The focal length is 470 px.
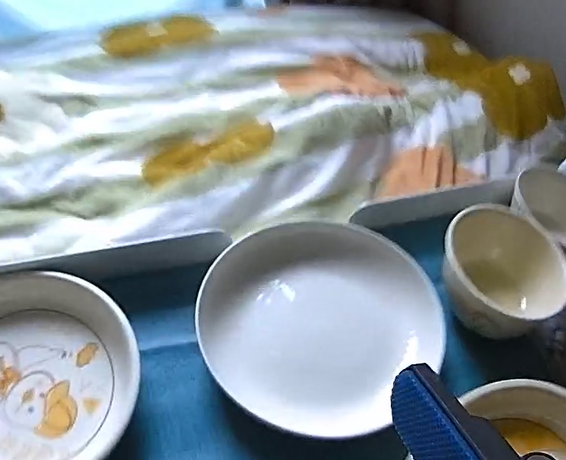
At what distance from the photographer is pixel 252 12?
1.24 meters

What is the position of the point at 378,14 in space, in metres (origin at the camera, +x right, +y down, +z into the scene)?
(0.318, -0.660, 1.344)

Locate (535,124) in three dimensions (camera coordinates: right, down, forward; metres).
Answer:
(0.567, -0.226, 0.916)

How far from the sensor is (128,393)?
28.9cm

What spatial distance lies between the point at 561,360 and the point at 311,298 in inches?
9.76

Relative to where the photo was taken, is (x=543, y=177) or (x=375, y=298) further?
(x=543, y=177)

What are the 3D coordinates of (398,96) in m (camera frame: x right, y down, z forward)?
(0.266, -0.294, 1.003)

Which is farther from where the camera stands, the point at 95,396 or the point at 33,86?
the point at 33,86

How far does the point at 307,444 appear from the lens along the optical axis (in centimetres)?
31.3

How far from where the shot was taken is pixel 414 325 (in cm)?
36.5

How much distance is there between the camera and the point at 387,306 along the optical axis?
0.39 metres

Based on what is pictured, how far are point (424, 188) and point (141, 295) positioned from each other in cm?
58.6

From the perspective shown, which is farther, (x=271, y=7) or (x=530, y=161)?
(x=271, y=7)

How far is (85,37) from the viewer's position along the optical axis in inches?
42.40

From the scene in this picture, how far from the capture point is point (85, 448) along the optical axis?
272mm

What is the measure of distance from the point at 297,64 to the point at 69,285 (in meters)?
0.84

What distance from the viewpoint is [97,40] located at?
3.444 ft

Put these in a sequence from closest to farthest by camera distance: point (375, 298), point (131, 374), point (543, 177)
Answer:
point (131, 374)
point (375, 298)
point (543, 177)

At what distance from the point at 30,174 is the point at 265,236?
56.0 cm

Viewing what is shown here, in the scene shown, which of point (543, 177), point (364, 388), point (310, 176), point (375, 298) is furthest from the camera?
point (310, 176)

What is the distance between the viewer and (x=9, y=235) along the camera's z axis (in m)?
0.67

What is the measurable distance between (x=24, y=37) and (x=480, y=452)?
4.763 ft
